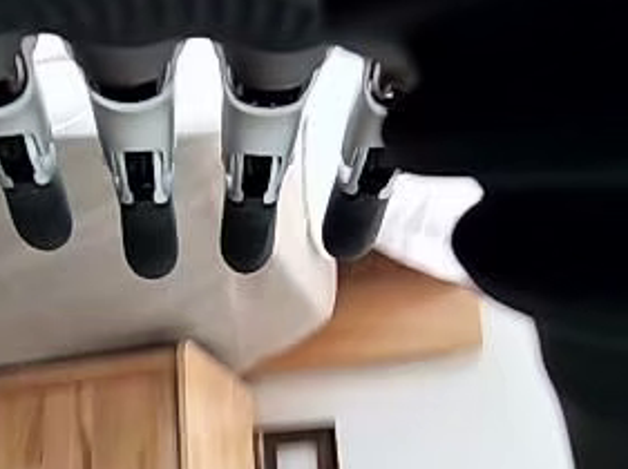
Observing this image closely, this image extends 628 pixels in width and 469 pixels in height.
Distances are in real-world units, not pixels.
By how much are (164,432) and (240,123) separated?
0.72 metres

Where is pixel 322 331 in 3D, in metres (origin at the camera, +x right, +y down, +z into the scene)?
(0.016, 0.158, 1.150)

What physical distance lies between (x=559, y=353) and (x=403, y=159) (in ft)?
0.08

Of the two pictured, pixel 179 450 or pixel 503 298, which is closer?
pixel 503 298

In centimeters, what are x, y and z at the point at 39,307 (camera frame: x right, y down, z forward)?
(-32.8, 8.2, 80.1)

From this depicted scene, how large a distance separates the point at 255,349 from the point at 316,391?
16.4 cm

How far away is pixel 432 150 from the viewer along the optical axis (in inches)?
2.70

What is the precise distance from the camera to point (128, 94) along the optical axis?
12.6cm

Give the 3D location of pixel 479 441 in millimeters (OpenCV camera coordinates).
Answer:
(255, 319, 1091)

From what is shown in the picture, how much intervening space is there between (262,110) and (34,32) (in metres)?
0.06

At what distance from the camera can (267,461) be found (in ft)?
3.64

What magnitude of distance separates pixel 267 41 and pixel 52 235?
0.339 ft

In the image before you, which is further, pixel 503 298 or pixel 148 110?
pixel 148 110

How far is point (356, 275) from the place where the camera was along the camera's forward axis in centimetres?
116.0

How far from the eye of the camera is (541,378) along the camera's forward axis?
1.12m

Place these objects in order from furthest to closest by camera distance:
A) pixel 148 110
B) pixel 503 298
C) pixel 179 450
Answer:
pixel 179 450 → pixel 148 110 → pixel 503 298

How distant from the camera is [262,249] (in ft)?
0.65

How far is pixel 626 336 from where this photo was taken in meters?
0.07

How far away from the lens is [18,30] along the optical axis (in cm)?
8.6

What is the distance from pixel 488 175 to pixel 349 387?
110.3 cm

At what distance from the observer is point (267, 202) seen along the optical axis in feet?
0.57

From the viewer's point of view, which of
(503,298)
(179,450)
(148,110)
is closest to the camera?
(503,298)
